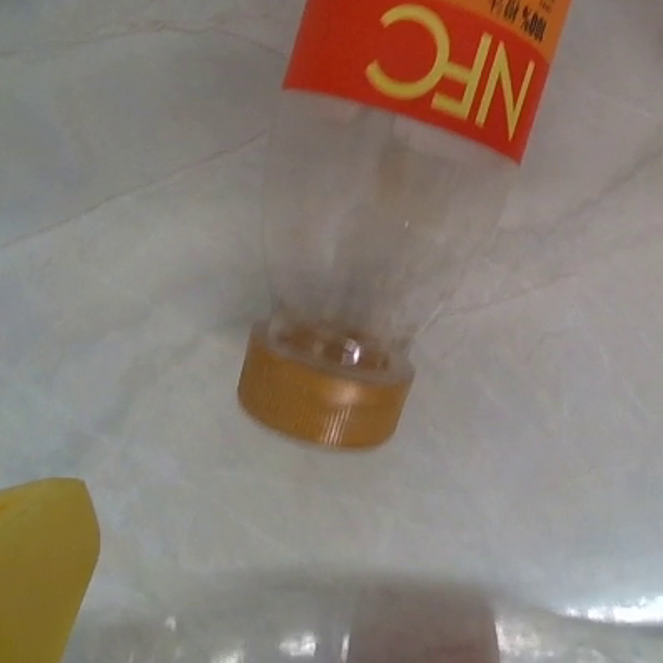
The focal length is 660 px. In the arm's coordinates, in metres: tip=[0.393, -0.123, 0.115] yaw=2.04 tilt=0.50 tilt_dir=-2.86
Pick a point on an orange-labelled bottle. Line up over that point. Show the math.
Orange-labelled bottle: pixel (428, 29)
Where the gripper would land: (396, 425)
Error right in the image ≈ 0.004 m
Error up in the image ≈ 0.081 m
Image right, in the arm's axes = (cos(yaw), sin(yaw)) = (cos(2.04), sin(2.04)) = (-0.452, 0.892)
Image up, in the arm's axes = (-sin(yaw), cos(yaw)) = (-0.892, -0.452)
Move = error right × image right + error up × image up = 0.004 × (-0.452, 0.892) + 0.081 × (-0.892, -0.452) = (-0.074, -0.033) m
Target = tip + move = (0.393, -0.123) + (-0.074, -0.033) = (0.319, -0.156) m
Length of the move = √((-0.074)² + (-0.033)²) = 0.081 m
Lined up before the move (within 0.02 m)? 0.081 ≥ 0.02, so no
